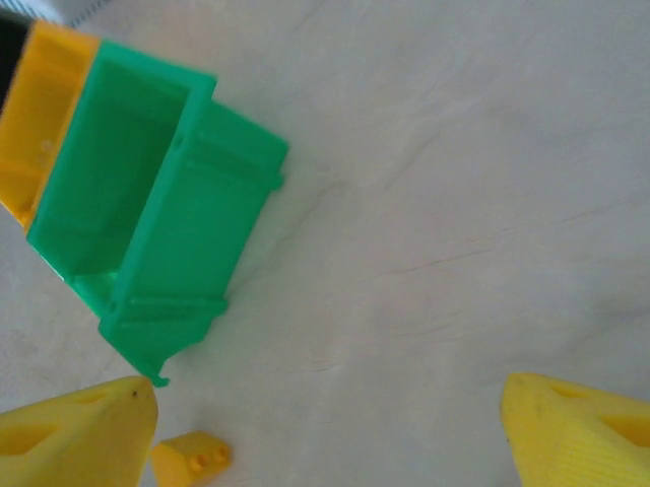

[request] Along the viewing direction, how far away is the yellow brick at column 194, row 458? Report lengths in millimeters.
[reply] About 228 millimetres.
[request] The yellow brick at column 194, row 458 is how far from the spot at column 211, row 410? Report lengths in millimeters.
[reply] About 34 millimetres.
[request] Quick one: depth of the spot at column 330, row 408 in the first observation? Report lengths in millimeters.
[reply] About 212 millimetres.
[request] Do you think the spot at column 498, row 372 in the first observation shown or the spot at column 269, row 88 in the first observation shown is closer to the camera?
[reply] The spot at column 498, row 372 in the first observation shown.
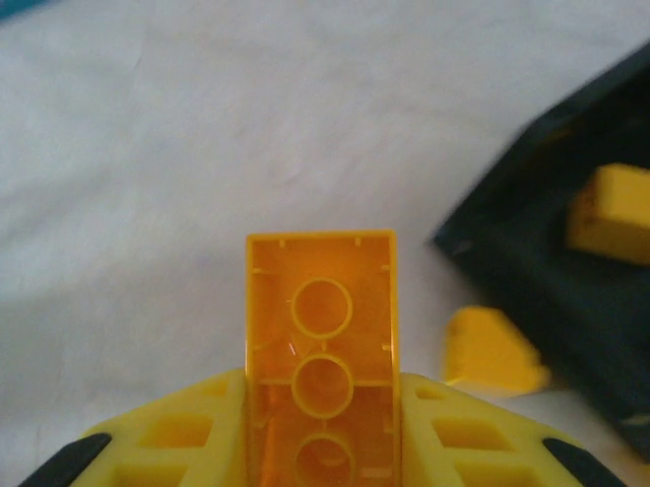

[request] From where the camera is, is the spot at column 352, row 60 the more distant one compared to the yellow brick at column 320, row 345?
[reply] Yes.
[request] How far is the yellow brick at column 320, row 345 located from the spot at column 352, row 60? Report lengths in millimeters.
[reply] About 257 millimetres.
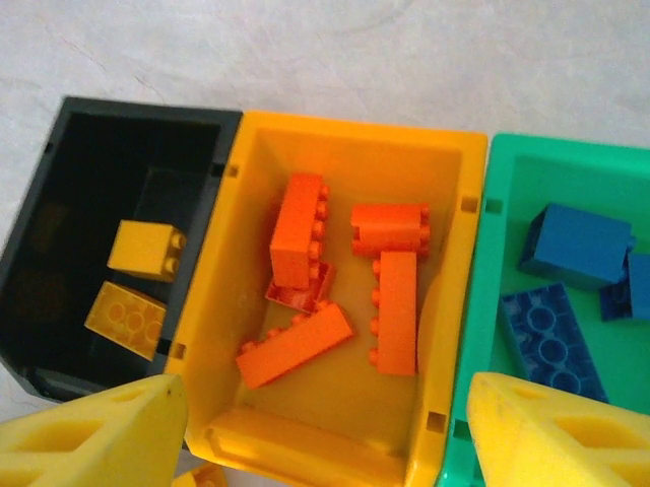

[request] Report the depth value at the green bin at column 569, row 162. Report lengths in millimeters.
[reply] About 165 millimetres.
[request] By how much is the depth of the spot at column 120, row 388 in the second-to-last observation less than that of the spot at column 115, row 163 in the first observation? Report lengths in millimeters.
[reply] 76 millimetres.
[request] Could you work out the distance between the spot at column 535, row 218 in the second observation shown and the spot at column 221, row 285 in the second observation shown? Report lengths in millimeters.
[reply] About 178 millimetres.
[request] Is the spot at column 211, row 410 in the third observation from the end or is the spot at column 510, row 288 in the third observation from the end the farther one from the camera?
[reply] The spot at column 211, row 410 in the third observation from the end.
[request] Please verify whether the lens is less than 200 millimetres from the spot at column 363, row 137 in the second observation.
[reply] No.
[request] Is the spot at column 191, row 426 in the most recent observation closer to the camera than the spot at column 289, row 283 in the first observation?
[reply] Yes.
